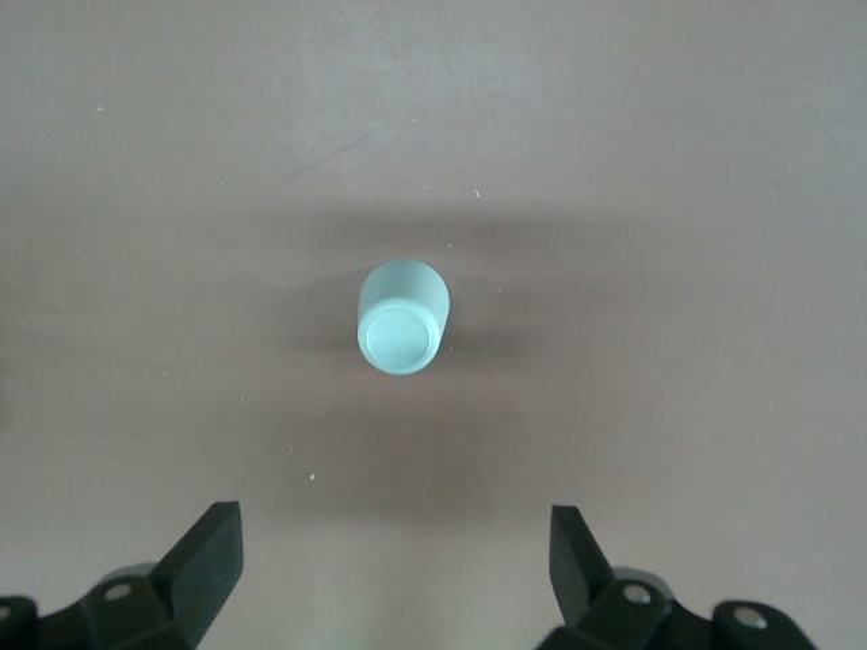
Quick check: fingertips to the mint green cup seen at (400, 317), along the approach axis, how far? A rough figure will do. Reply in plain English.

Roughly 19 centimetres ahead of the tips.

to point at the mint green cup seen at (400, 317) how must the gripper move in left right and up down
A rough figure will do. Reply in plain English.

Needs 1 centimetre left and 4 centimetres up to point at the mint green cup seen at (400, 317).

